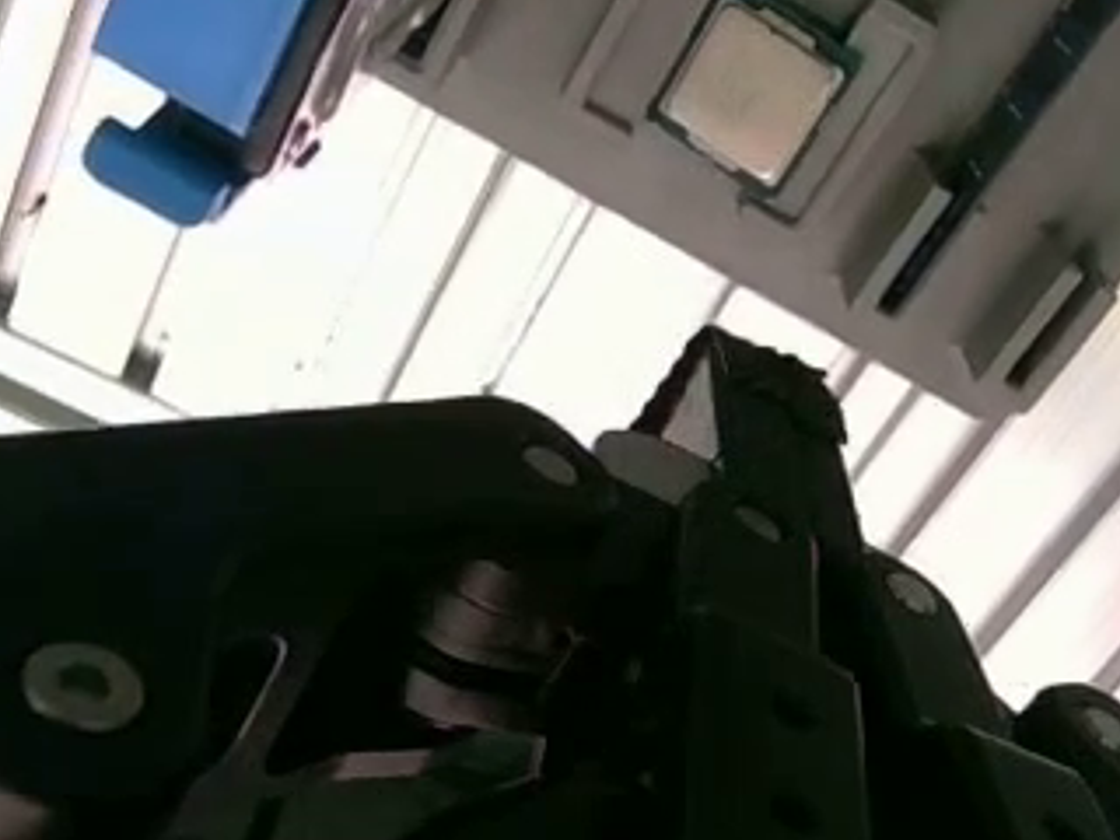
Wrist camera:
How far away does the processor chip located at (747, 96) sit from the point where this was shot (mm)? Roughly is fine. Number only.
306
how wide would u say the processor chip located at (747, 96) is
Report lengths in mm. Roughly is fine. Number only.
32
